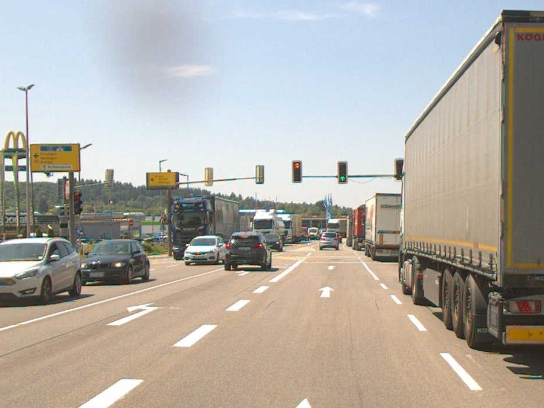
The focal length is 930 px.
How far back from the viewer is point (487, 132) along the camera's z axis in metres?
11.7

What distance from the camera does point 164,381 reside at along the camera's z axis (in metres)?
9.82

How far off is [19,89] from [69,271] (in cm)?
2612

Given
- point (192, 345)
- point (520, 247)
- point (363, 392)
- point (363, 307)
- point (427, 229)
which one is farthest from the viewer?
point (363, 307)

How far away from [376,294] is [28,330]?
1171cm

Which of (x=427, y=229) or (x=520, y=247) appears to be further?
(x=427, y=229)

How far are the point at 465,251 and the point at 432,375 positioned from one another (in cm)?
355

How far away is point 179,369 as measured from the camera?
35.1 feet

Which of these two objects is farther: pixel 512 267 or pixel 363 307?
pixel 363 307

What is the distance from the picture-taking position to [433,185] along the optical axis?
58.7 feet

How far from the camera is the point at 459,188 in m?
14.2

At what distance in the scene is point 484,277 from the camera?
1253 centimetres

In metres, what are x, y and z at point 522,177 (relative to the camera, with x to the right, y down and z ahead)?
(2.72, -0.28, 10.02)

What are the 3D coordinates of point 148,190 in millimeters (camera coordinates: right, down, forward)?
(-9310, -956, 71304)

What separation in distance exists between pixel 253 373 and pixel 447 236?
6151 millimetres

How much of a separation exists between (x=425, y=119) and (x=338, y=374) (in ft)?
32.9

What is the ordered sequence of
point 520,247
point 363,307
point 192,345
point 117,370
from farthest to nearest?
point 363,307 > point 192,345 > point 117,370 > point 520,247

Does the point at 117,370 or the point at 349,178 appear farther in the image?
the point at 349,178

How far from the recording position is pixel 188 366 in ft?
36.6

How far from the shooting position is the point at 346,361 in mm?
11536

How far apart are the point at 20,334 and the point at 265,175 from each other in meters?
56.7

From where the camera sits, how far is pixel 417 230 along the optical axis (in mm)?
21220

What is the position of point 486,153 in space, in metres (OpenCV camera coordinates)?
(2.70, -0.61, 11.64)
